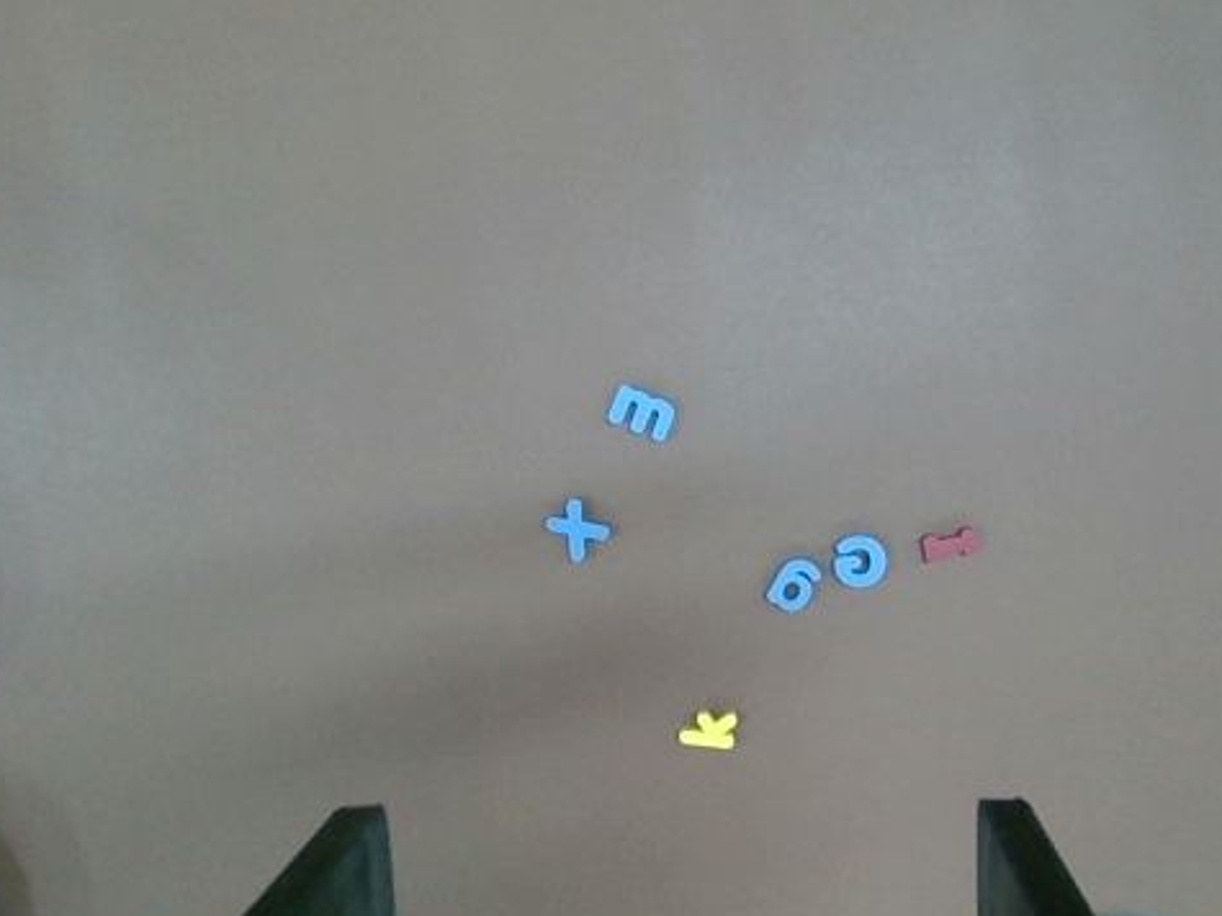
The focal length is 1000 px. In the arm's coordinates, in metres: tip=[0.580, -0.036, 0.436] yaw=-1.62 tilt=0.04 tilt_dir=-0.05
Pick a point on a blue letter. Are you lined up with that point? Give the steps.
Blue letter: at (863, 559)
Going straight down, the gripper lands at: (726, 496)
Error right in the image ≈ 0.082 m
Error up in the image ≈ -0.040 m
Image right, in the arm's axes = (cos(yaw), sin(yaw)) = (cos(-1.62), sin(-1.62)) = (-0.049, -0.999)
Image up, in the arm's axes = (-sin(yaw), cos(yaw)) = (0.999, -0.049)
Move = error right × image right + error up × image up = 0.082 × (-0.049, -0.999) + (-0.040) × (0.999, -0.049) = (-0.044, -0.080) m
Target = tip + move = (0.580, -0.036) + (-0.044, -0.080) = (0.536, -0.116) m
Length of the move = √((-0.044)² + (-0.080)²) = 0.091 m
Lined up (within 0.02 m)? 0.091 ≥ 0.02, so no
